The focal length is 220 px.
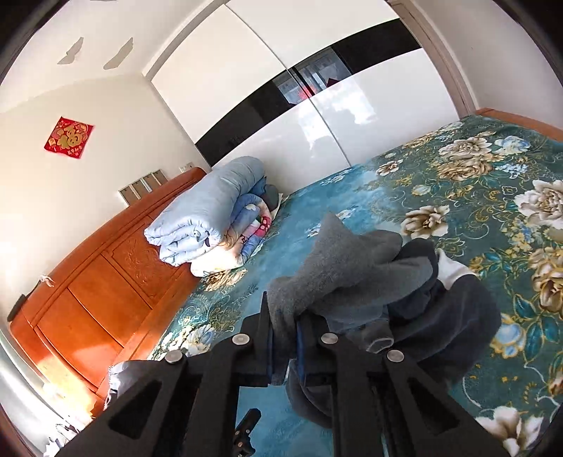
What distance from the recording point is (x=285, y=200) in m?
1.521

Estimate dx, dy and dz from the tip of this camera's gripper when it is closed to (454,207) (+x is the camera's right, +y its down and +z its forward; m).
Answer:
(0.441, -0.125, 0.291)

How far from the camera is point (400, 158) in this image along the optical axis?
0.898 metres

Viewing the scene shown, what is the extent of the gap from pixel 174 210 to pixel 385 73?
5.243 ft

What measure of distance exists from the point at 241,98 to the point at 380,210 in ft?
4.733

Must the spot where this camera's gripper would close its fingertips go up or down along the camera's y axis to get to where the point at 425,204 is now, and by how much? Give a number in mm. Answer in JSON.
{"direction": "up", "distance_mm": 146}

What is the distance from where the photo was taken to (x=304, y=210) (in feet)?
3.697

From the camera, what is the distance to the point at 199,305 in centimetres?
91.4

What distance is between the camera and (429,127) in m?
1.130

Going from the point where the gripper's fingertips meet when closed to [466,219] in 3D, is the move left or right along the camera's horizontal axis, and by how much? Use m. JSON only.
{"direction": "right", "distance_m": 0.429}

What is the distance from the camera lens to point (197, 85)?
1.403 meters

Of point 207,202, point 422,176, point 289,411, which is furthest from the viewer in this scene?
point 207,202

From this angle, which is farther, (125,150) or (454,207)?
(125,150)

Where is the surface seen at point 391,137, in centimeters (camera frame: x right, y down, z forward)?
(78.8, -75.7, 128.3)

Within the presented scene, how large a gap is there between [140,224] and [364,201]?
1116 mm

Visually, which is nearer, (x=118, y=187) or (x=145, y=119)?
(x=118, y=187)

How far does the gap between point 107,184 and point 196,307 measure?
38.44 inches

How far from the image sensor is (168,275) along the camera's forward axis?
1.044m

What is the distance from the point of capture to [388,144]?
4.325ft

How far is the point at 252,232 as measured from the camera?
3.653 ft

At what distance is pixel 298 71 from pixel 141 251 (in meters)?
1.565

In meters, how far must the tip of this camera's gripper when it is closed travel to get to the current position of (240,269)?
0.879

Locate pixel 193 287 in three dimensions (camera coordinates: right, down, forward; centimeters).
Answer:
(-50.1, 25.4, 115.6)

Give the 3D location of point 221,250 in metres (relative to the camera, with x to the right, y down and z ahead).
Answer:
(-0.271, 0.035, 0.959)

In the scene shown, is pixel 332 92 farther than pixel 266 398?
Yes

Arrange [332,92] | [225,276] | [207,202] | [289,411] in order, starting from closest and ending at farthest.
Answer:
1. [289,411]
2. [207,202]
3. [225,276]
4. [332,92]

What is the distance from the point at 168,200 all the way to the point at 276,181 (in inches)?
34.21
